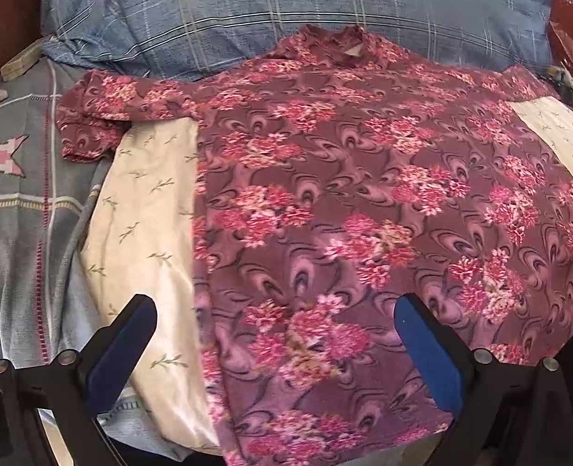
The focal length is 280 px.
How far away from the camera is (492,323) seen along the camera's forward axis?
6.16 inches

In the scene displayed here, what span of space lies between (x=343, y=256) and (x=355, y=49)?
40.4 cm

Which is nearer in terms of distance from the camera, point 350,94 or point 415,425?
point 415,425

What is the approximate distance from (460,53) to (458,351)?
24.58 inches

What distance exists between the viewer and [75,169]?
0.258m

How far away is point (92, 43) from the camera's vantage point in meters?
0.332

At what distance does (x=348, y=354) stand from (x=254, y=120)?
0.784 feet

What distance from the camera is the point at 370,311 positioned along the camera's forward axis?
0.568 feet

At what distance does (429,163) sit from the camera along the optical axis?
23.2 centimetres

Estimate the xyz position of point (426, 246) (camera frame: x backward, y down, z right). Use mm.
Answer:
(-191, 11, 104)

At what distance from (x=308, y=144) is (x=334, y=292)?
14.4 cm

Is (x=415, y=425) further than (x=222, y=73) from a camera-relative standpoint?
No

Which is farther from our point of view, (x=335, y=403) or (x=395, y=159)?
(x=395, y=159)

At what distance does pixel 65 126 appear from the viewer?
0.256 metres

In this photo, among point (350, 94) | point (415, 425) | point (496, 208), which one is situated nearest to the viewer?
point (415, 425)

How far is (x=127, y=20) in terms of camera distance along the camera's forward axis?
34.1cm

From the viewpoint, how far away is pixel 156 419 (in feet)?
0.500

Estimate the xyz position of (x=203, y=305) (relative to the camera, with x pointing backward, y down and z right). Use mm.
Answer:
(-179, 49, -55)

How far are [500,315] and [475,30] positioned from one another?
1.939ft

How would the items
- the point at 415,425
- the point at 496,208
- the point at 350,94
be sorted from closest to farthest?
the point at 415,425, the point at 496,208, the point at 350,94

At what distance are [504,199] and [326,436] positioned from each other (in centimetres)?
24.1

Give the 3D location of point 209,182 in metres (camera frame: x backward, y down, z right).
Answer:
(-0.237, -0.044, -0.067)

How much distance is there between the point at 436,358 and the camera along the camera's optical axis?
74mm
